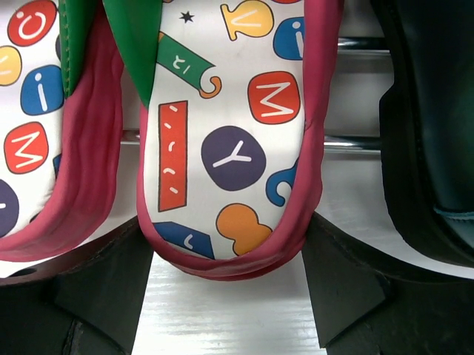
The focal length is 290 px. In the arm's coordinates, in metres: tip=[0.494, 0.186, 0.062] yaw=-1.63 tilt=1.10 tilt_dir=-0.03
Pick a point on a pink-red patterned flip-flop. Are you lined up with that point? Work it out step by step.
Pink-red patterned flip-flop: pixel (229, 149)
Spot straight below the gripper: (228, 217)
Gap right in the image ≈ 0.005 m
Gap up in the image ≈ 0.021 m
Image right, in the arm's axes = (cos(yaw), sin(yaw)) = (cos(-1.63), sin(-1.63)) = (-0.059, -0.998)
Image up, in the arm's axes = (-sin(yaw), cos(yaw)) = (0.998, -0.059)
Move = gap right * image right + gap up * image up = 0.005 * (-0.059, -0.998) + 0.021 * (0.998, -0.059) = (0.021, -0.006) m
Target = tip + move = (0.494, 0.186) + (0.021, -0.006) = (0.515, 0.180) m
Length of the move = sqrt(0.021^2 + (-0.006)^2) = 0.022 m
Lined up (within 0.02 m)? 0.022 >= 0.02, so no
